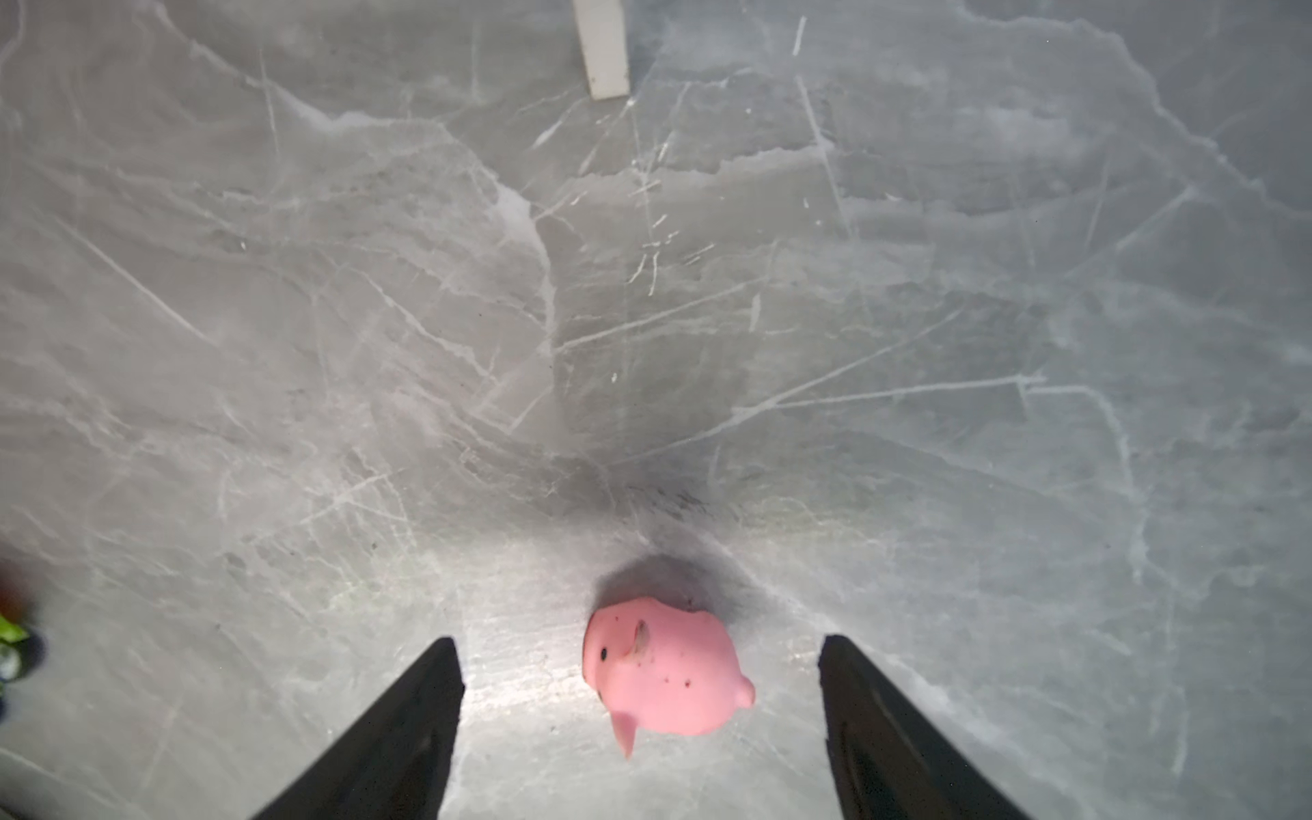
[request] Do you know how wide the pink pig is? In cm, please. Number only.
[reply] 3.9
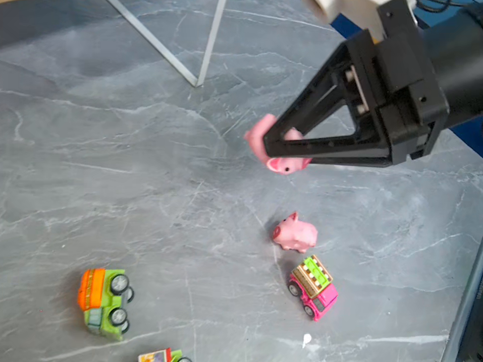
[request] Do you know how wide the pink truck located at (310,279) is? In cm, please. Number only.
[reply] 4.5
